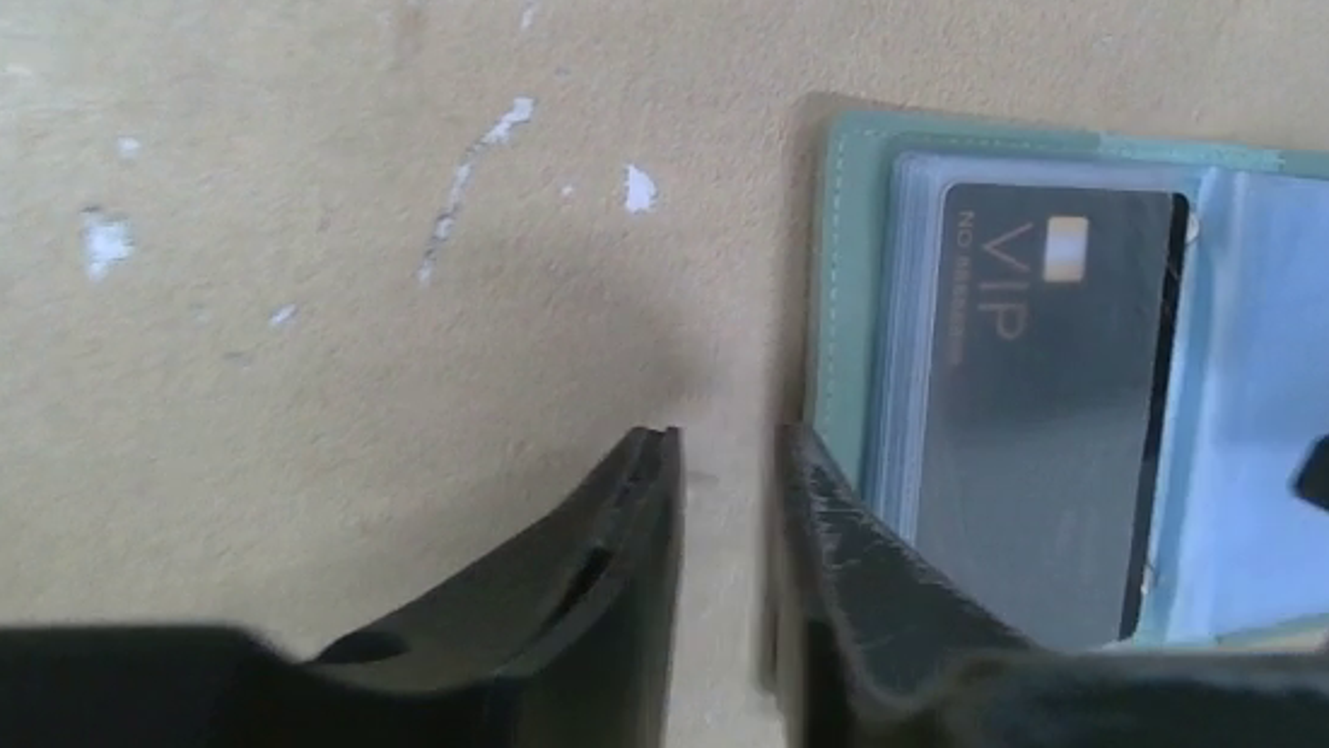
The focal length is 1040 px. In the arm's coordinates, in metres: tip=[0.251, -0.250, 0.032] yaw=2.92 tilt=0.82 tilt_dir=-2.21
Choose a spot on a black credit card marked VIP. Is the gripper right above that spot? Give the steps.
Black credit card marked VIP: at (1060, 384)
Going straight down, the gripper lands at: (679, 418)
Error right in the picture ≈ 0.065 m
Error up in the picture ≈ 0.003 m
Picture right, in the arm's axes = (cos(yaw), sin(yaw)) = (cos(2.92), sin(2.92)) = (-0.976, 0.220)
Picture up, in the arm's axes = (-sin(yaw), cos(yaw)) = (-0.220, -0.976)
Move = error right × picture right + error up × picture up = 0.065 × (-0.976, 0.220) + 0.003 × (-0.220, -0.976) = (-0.064, 0.011) m
New position = tip + move = (0.251, -0.250) + (-0.064, 0.011) = (0.187, -0.239) m
Length of the move = √((-0.064)² + 0.011²) = 0.065 m
Lined up (within 0.02 m)? 0.065 ≥ 0.02, so no
